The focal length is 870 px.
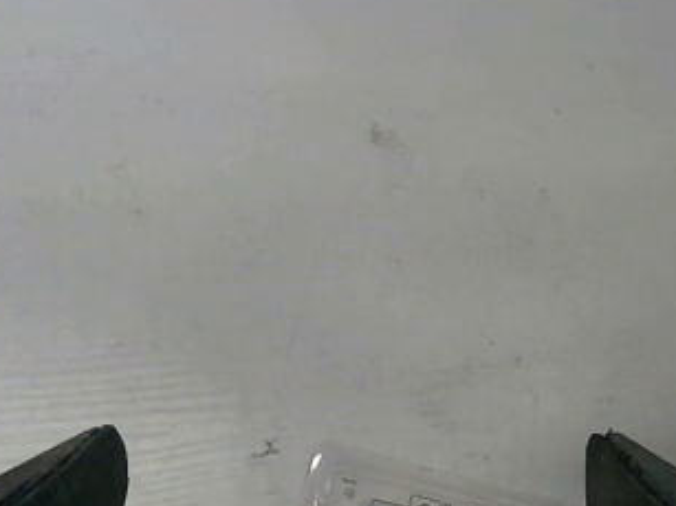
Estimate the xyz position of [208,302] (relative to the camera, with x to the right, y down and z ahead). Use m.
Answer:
(-0.060, 0.024, 0.406)

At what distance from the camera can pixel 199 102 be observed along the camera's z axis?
1.426 ft

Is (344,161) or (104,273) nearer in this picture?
(104,273)

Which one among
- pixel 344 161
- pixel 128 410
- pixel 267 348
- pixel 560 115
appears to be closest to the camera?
pixel 128 410

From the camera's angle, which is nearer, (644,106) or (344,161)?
(344,161)

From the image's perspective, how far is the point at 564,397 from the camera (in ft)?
1.446

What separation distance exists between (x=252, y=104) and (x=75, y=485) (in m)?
0.334

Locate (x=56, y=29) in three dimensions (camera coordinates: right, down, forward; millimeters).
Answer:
(-131, -104, 426)

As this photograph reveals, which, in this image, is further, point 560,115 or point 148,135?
point 560,115

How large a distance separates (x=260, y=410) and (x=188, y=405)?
33 millimetres

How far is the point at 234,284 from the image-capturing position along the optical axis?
16.20 inches

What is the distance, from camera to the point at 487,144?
47.3 cm

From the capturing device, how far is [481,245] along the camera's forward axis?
453 mm

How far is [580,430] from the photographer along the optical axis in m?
0.437

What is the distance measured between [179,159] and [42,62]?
0.075m

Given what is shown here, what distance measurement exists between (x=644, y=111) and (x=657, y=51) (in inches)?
1.67

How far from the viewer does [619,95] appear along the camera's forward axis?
507mm

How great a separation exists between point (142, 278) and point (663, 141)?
0.309m

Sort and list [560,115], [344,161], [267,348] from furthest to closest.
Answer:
[560,115] → [344,161] → [267,348]

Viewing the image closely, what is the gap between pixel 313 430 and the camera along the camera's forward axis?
40.1 centimetres

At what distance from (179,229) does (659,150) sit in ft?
0.922

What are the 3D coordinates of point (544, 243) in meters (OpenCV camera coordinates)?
(0.112, -0.005, 0.464)

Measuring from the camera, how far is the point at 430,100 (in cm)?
47.1
